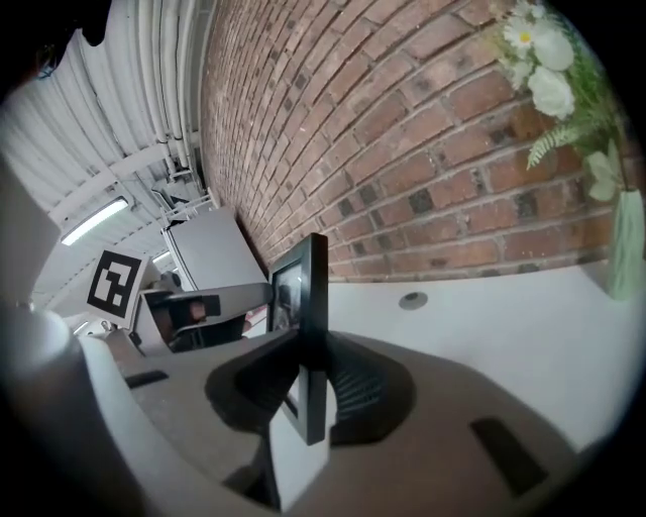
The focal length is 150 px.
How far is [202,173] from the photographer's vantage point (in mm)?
1839

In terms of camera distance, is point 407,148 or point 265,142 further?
point 265,142

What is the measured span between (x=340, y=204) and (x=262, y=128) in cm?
43.3

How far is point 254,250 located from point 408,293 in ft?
4.256

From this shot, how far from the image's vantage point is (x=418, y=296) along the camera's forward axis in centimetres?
27.2

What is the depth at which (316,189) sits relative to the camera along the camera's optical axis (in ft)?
1.402

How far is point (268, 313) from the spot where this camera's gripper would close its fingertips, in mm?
63

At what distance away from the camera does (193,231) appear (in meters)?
0.927

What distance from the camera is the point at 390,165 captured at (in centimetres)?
24.9

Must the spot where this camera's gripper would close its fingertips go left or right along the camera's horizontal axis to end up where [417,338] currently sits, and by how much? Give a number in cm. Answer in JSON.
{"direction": "right", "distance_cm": 15.9}

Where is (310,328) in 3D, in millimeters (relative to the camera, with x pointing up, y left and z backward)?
(-49, 4, -100)

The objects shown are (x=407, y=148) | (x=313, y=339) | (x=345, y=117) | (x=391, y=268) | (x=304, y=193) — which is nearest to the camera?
(x=313, y=339)

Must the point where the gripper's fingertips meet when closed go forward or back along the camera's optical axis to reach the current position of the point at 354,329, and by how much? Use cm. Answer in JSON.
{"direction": "forward", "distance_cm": 17.9}

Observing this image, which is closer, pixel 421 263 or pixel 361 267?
pixel 421 263

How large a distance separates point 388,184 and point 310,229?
0.325 m

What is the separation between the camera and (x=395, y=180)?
0.845 feet

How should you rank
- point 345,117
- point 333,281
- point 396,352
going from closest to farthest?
point 396,352 < point 345,117 < point 333,281

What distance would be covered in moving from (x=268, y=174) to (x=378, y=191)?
0.470 meters

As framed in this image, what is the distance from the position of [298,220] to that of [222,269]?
0.795 meters

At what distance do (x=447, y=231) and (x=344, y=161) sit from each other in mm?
264

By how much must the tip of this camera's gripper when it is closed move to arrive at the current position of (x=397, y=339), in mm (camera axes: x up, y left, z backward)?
(-77, -135, -103)

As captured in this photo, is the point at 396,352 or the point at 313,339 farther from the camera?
the point at 313,339

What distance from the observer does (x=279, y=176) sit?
52.6 centimetres

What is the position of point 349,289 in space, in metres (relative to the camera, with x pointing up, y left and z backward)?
(-0.098, -0.104, -0.469)

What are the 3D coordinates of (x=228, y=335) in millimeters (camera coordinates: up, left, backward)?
(-89, 101, -150)

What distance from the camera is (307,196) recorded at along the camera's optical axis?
18.53 inches

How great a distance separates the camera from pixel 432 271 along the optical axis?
280 millimetres
